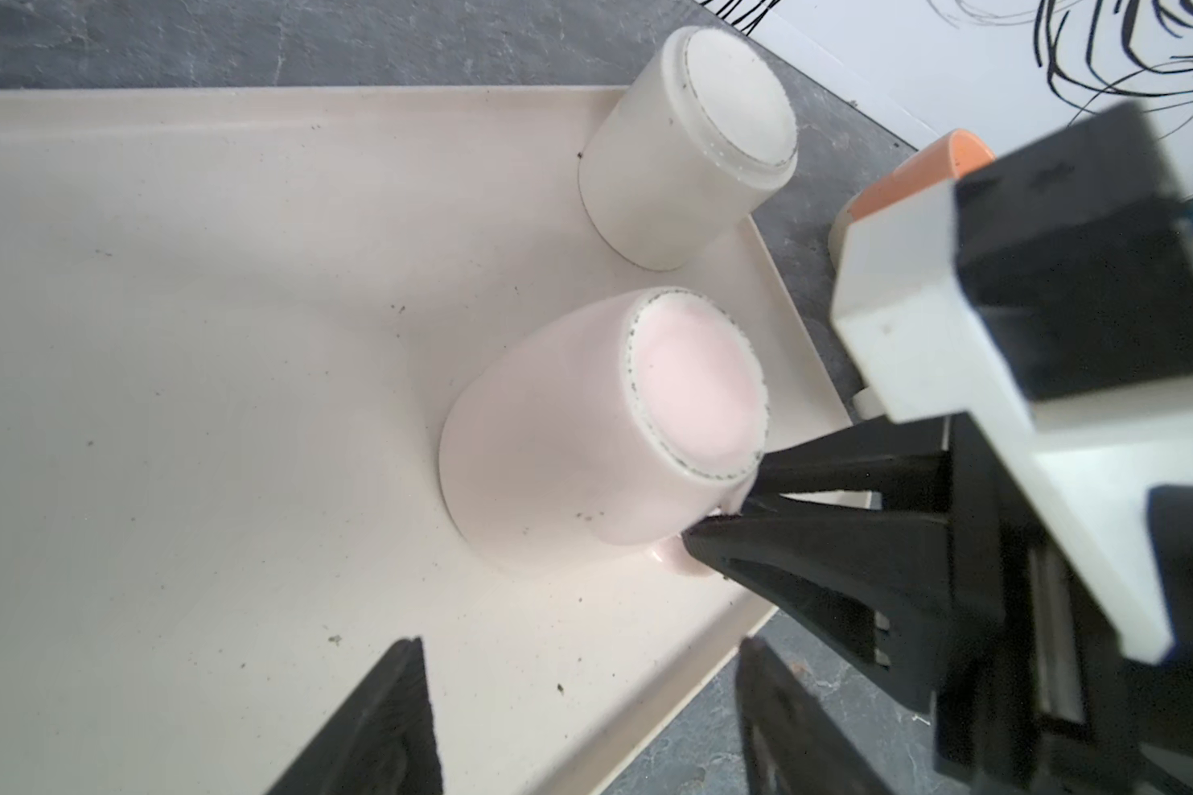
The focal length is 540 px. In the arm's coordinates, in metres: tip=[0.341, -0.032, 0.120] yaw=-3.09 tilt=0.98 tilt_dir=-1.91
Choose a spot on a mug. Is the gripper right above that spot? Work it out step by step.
Mug: pixel (605, 437)
Spot straight below the gripper: (412, 639)
Error right in the image ~ 0.020 m
Error up in the image ~ 0.046 m
Image right, in the arm's axes = (cos(yaw), sin(yaw)) = (cos(-3.09), sin(-3.09)) = (-0.999, -0.052)
Image up, in the arm's axes = (-sin(yaw), cos(yaw)) = (0.052, -0.999)
Move = error right * image right + error up * image up = 0.020 * (-0.999, -0.052) + 0.046 * (0.052, -0.999) = (-0.018, -0.047) m
Goal = tip + move = (0.341, -0.032) + (-0.018, -0.047) = (0.323, -0.079) m
Length of the move = sqrt((-0.018)**2 + (-0.047)**2) = 0.050 m
Lined up (within 0.02 m)? 0.050 >= 0.02, so no
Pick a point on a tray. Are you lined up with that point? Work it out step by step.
Tray: pixel (165, 310)
Spot straight below the gripper: (412, 639)
Error right in the image ~ -0.092 m
Error up in the image ~ 0.095 m
Image right, in the arm's axes = (cos(yaw), sin(yaw)) = (cos(-3.09), sin(-3.09)) = (-0.999, -0.052)
Image up, in the arm's axes = (-sin(yaw), cos(yaw)) = (0.052, -0.999)
Move = error right * image right + error up * image up = -0.092 * (-0.999, -0.052) + 0.095 * (0.052, -0.999) = (0.097, -0.090) m
Goal = tip + move = (0.341, -0.032) + (0.097, -0.090) = (0.438, -0.122) m
Length of the move = sqrt(0.097**2 + (-0.090)**2) = 0.132 m
Lined up (within 0.02 m)? 0.132 >= 0.02, so no
